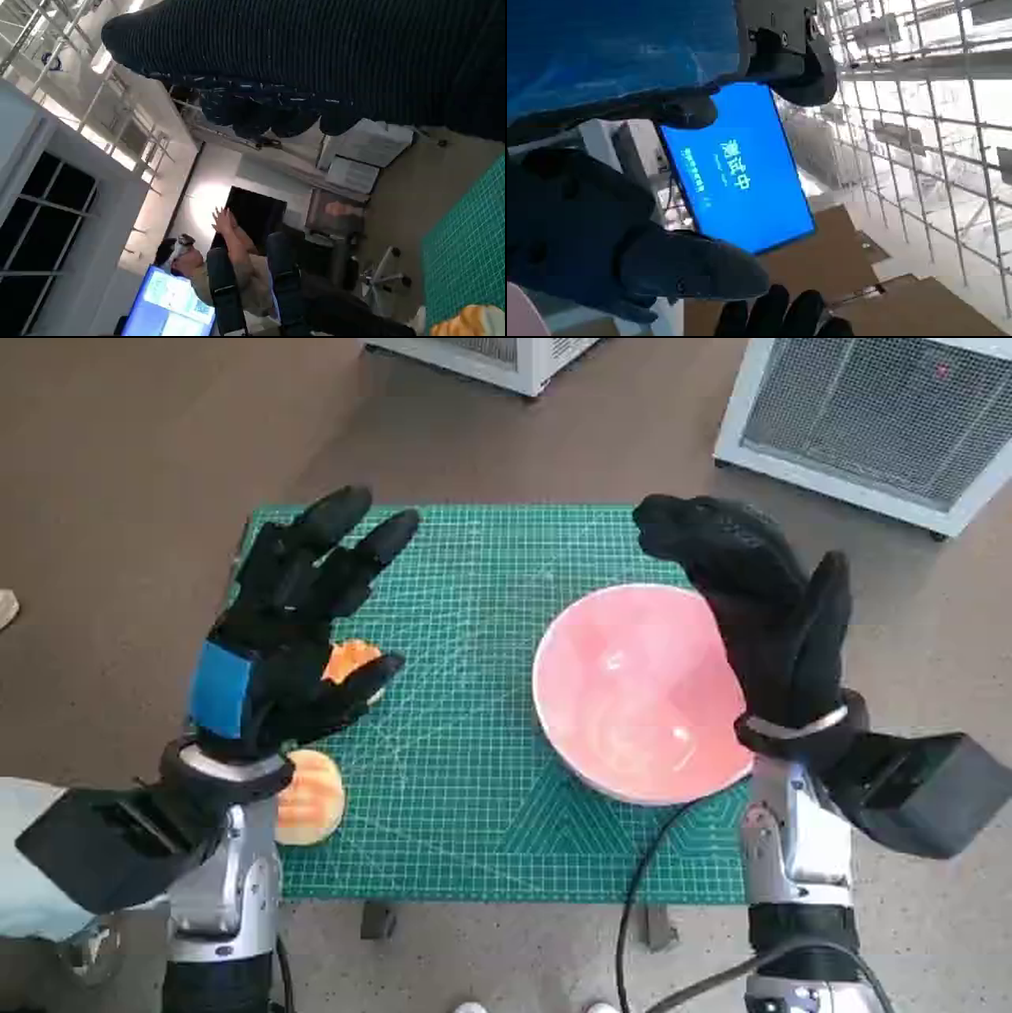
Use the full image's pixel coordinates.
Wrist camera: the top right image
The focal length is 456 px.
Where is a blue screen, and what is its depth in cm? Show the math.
Position in the image: (733, 175)
Edges: (681, 190), (790, 153)
Size in pixels = sqrt((790 - 681)^2 + (190 - 153)^2) = 115 px
Actual size ≈ 35.2 cm
Depth = focal length * actual size / size in pixels = 456 * 35.2 / 115 = 139.6 cm
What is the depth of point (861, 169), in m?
5.655
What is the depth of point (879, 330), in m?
3.250
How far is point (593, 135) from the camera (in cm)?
111.0
